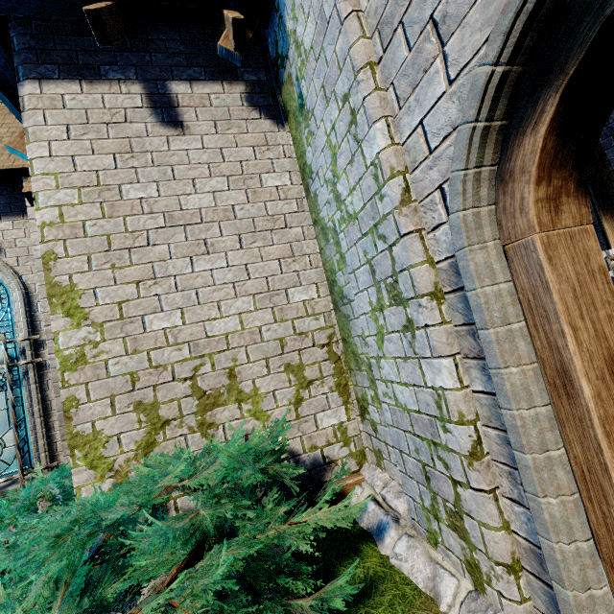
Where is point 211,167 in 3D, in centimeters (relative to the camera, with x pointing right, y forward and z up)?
(-117, 376, 171)

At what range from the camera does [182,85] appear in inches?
151

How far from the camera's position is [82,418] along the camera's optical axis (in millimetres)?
3023

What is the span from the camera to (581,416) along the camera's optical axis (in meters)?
1.27

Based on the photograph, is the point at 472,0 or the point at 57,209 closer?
the point at 472,0

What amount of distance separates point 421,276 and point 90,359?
3.24 meters

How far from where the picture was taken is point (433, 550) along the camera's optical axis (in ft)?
7.29

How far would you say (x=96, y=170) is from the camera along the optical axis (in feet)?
11.2

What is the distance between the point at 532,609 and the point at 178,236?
4.06 m

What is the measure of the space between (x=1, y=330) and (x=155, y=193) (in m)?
4.57

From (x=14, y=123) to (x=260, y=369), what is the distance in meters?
8.20

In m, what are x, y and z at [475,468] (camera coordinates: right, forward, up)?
(0.93, 1.69, -0.89)

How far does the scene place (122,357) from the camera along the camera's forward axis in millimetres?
3193

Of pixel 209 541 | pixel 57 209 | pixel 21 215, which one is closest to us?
pixel 209 541

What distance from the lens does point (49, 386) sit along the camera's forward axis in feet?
18.0

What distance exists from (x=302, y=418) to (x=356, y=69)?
3.25 m

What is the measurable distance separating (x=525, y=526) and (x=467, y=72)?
220 cm

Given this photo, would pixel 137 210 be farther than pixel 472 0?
Yes

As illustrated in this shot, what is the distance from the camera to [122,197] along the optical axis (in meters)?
3.45

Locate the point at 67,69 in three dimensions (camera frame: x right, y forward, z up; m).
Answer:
(-2.75, 3.52, 2.73)

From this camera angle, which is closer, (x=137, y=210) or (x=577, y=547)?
(x=577, y=547)

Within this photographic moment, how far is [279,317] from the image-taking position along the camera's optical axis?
3.67 meters

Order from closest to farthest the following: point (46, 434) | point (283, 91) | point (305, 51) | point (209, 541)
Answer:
point (209, 541) → point (305, 51) → point (283, 91) → point (46, 434)
